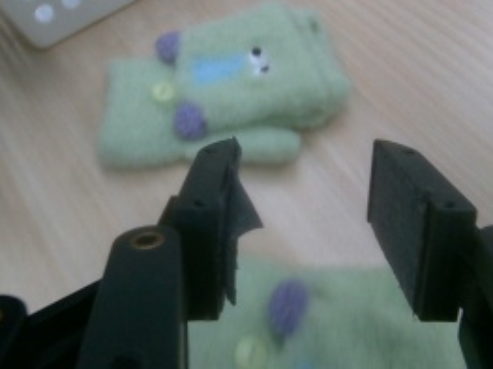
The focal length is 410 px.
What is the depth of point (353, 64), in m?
0.21
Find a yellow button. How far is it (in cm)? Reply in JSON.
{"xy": [162, 88], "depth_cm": 19.3}
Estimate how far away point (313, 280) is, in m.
0.15
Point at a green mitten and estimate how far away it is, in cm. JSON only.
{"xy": [315, 317], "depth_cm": 13.6}
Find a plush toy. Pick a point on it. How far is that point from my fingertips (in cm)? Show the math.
Where the fingertips would meet: pixel (299, 167), depth ≈ 11.2 cm
Plush toy: pixel (242, 79), depth ≈ 18.5 cm
Ahead = object depth - fingertip depth = 18.5 - 11.2 = 7.3 cm
Right of the fingertips ≈ -2.0 cm
Down from the fingertips ≈ -3.6 cm
Distance = sqrt(ahead^2 + right^2 + down^2) = sqrt(7.3^2 + (-2.0)^2 + (-3.6)^2) = 8.4 cm
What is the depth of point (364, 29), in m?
0.22
